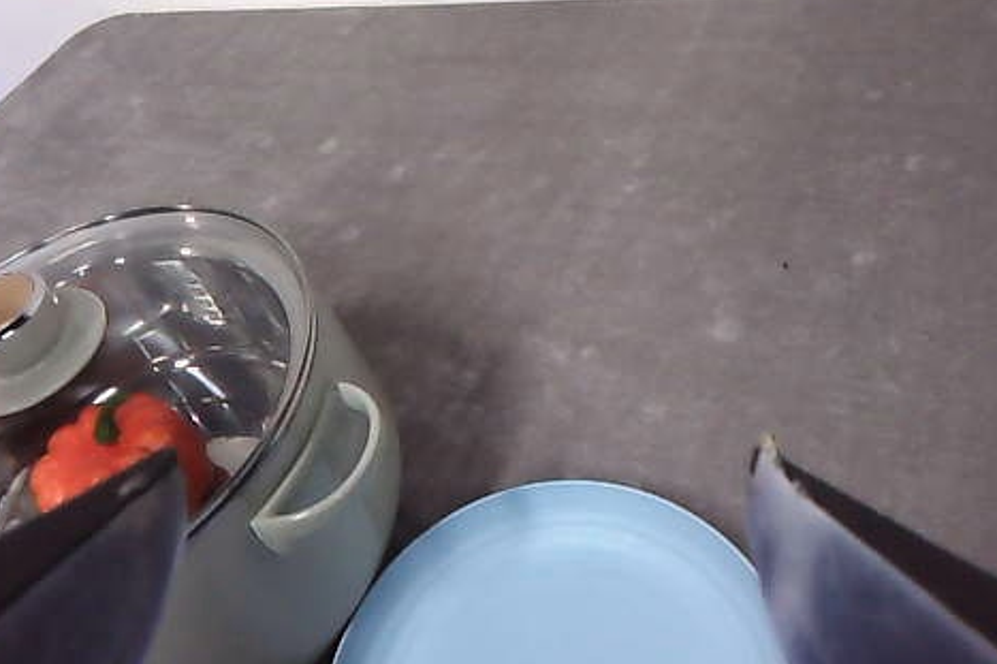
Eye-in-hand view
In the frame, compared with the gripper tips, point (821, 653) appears lower.
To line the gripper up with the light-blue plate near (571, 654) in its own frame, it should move 4.6 cm to the right and 23.3 cm down.
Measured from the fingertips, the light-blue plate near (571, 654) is 32.5 cm away.
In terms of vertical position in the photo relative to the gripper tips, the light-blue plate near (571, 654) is further down.
